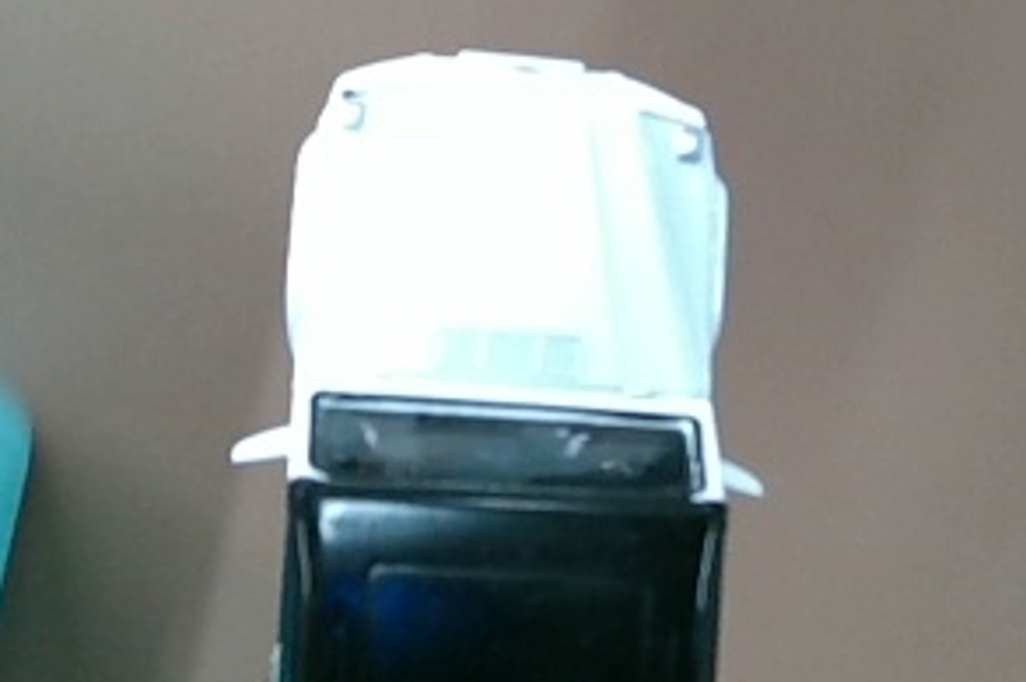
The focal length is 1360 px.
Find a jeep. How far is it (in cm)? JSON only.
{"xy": [509, 274], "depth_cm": 13.9}
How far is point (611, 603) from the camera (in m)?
0.129
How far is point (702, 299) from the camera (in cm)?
14.8
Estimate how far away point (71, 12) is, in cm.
31.0
